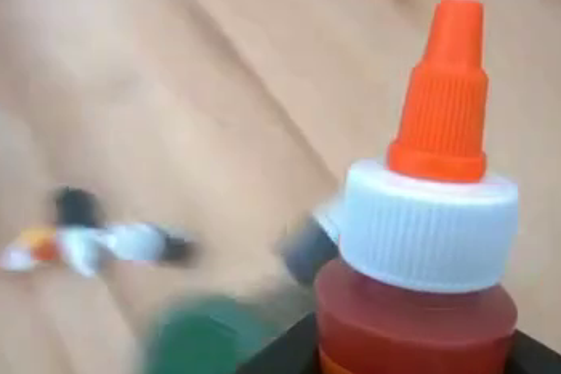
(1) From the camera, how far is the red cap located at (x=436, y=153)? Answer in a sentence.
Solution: I'd say 0.074 meters.
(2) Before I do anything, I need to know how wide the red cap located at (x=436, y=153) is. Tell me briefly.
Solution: Maybe 0.011 meters.
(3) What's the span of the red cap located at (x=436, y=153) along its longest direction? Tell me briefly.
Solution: Around 0.025 meters long.
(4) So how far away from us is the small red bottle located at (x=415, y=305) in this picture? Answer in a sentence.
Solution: Its depth is about 0.077 meters.
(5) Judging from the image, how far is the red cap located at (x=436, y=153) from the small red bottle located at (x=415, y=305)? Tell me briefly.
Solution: ~0.022 meters
